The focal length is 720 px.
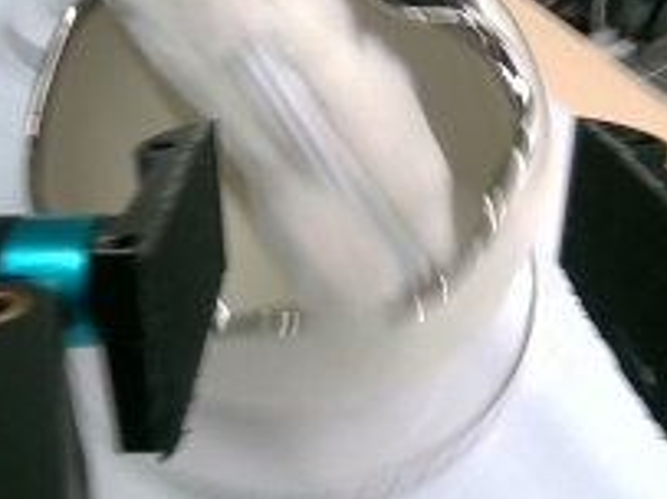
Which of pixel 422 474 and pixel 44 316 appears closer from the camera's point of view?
pixel 44 316

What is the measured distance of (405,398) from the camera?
0.213 meters

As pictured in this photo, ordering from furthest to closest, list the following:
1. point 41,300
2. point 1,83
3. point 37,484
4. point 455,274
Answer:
point 1,83 → point 455,274 → point 41,300 → point 37,484

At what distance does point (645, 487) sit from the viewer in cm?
22.1

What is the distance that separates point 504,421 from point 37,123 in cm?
16.2

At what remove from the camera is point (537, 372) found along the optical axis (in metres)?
0.239

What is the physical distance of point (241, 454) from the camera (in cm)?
19.8

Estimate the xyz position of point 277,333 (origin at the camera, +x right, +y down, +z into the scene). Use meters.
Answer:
(-0.011, 0.016, 0.142)

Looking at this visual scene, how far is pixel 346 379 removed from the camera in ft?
0.542

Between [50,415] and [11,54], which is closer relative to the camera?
[50,415]

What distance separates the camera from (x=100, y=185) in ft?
0.637

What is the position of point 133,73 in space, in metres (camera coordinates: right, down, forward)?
(-0.055, -0.049, 0.195)

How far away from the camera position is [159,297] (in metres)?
0.082

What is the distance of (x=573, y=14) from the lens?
1441 millimetres

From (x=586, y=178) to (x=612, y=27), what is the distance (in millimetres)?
1499

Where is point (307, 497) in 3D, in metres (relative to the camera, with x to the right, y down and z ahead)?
(-0.007, 0.066, 0.194)

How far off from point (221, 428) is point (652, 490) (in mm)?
132

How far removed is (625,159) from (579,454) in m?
0.155

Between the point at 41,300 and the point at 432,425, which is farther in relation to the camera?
the point at 432,425

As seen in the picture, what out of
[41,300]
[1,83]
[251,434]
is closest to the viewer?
[41,300]

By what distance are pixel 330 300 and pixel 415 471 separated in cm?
8.9

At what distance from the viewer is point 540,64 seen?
33.7cm

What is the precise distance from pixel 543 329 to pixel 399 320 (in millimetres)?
124
